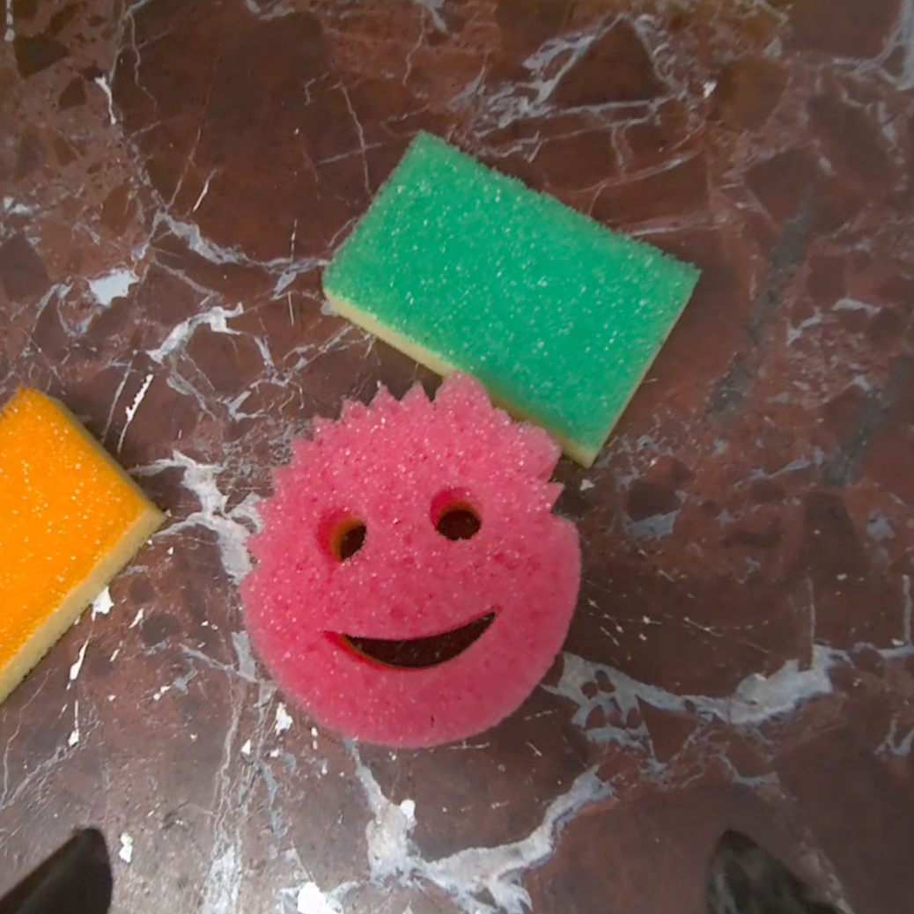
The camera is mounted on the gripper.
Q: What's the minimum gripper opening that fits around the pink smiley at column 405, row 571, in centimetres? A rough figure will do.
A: 10
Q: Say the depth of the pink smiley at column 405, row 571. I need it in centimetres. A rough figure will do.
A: 18
